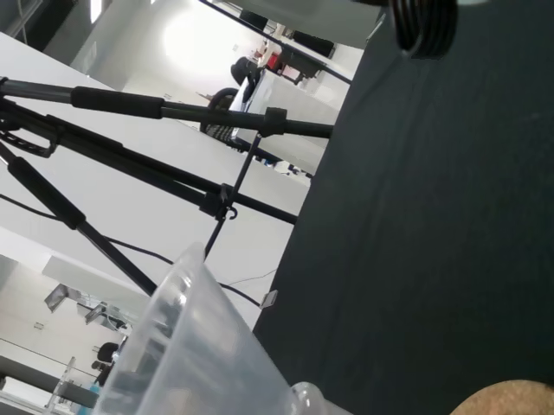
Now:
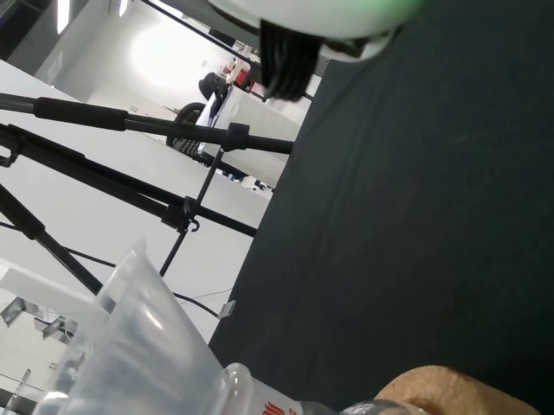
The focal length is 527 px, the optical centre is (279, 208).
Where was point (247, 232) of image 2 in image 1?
[286, 219]
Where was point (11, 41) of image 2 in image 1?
[47, 31]
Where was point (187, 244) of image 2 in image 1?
[225, 231]
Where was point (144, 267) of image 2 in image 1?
[204, 275]
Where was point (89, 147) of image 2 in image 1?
[126, 135]
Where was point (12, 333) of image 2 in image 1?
[56, 318]
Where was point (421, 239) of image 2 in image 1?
[490, 230]
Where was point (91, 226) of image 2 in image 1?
[129, 214]
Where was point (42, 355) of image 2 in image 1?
[86, 339]
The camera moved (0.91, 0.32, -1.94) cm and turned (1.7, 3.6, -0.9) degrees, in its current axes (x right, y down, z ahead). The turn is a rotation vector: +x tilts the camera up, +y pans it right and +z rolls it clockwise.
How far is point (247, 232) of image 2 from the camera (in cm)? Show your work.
Same point in image 1: (286, 219)
Lens distortion: small
Without the rotation = (286, 219) rotated by (-1.7, -3.6, 0.9) degrees = (253, 235)
Disparity in x = 253 - 247 = 6 px, too small to triangulate
Estimated depth ≈ 107.1 cm
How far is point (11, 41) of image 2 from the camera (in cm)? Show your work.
Same point in image 1: (47, 31)
Lens distortion: small
Without the rotation = (47, 31) rotated by (-1.7, -3.6, 0.9) degrees = (12, 39)
Disparity in y = 39 - 41 = -2 px, too small to triangulate
Estimated depth ≈ 599.4 cm
